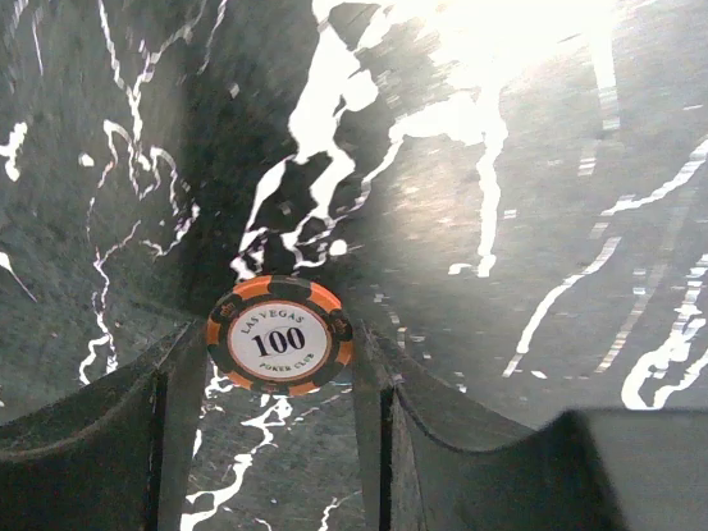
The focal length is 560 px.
How far does the spot at pixel (263, 239) lie from the point of view of this shot? Measure in mm.
156
Distance, the spot at pixel (263, 239) to the spot at pixel (702, 44)? Measure in mm.
119
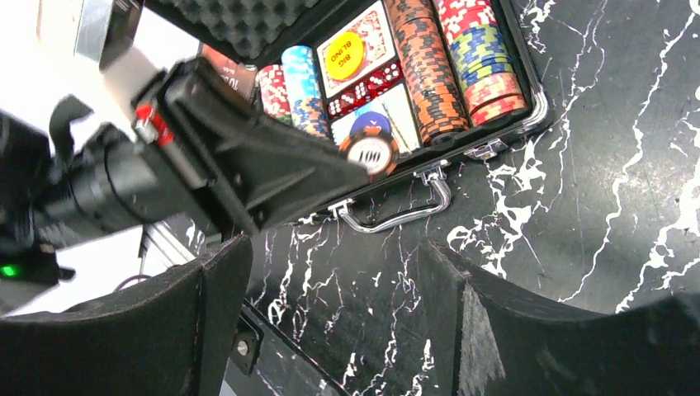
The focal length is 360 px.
How far does the spot at pixel (472, 205) lie from the point of view of this shot? Measure in mm.
309
Distance, the spot at pixel (192, 128) to the spot at pixel (472, 205)? Measure in mm.
230
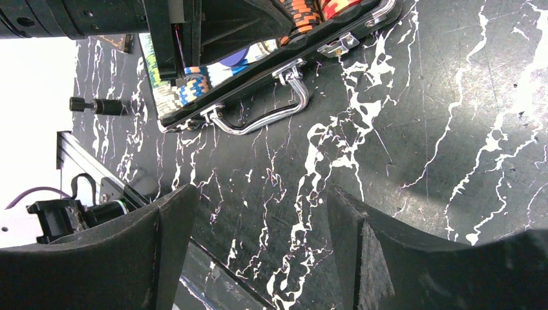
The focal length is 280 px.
How far does the spot at pixel (93, 279) lie from the point of view of this shot? Measure in mm.
64
Distance, the spot at pixel (229, 21) to the spot at pixel (126, 105)? Measure in mm.
363
